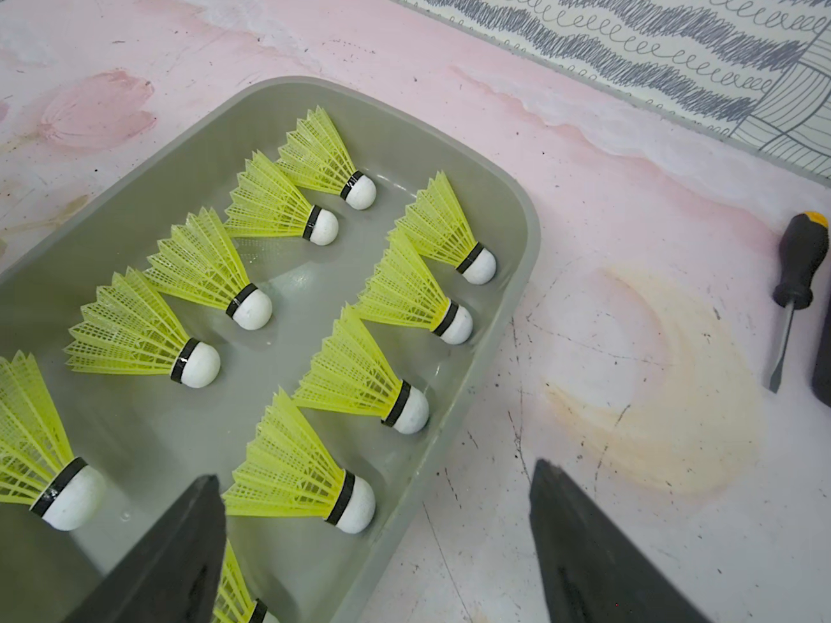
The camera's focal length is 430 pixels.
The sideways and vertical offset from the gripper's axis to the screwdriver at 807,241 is 33.1 cm right and 5.3 cm down.
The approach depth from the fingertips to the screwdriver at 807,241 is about 23.7 cm.
